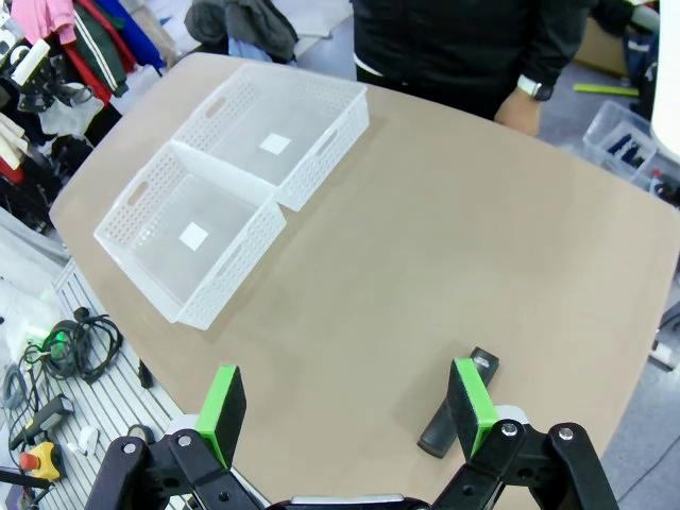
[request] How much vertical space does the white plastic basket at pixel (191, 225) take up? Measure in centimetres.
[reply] 7.4
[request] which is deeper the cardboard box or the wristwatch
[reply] cardboard box
